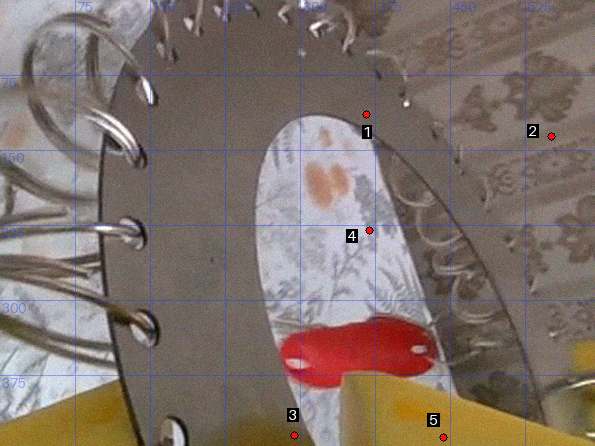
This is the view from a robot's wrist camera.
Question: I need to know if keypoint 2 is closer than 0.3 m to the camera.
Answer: Nope.

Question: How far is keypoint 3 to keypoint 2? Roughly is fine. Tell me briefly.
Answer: About 0.67 m.

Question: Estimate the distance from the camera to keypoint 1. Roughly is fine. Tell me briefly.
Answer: Maybe 0.14 m.

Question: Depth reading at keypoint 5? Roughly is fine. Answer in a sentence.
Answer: It's 0.08 m away.

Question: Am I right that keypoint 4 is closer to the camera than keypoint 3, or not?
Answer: Nope.

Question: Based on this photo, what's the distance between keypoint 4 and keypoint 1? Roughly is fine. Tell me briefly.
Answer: Around 0.54 m, point to point.

